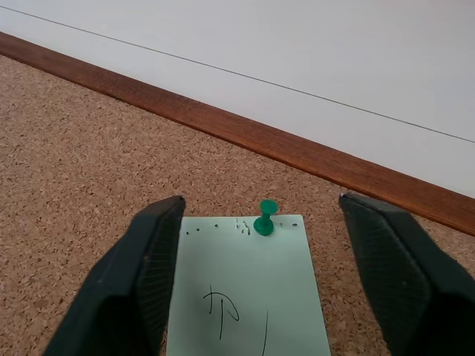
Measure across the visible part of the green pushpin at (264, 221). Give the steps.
True size ~ 1.4 cm
Edges: (260, 234), (272, 199)
Size in the image = sqrt((272 - 260)**2 + (234 - 199)**2) = 37 px
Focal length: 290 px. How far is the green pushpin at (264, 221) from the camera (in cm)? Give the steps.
Depth = focal length * true size / size in the image = 290 * 1.4 / 37 = 11.0 cm
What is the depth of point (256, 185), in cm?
12.9
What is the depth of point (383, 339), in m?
0.093
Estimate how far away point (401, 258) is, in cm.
6.6
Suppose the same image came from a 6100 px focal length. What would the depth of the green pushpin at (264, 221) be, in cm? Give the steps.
Depth = focal length * true size / size in the image = 6100 * 1.4 / 37 = 230.8 cm
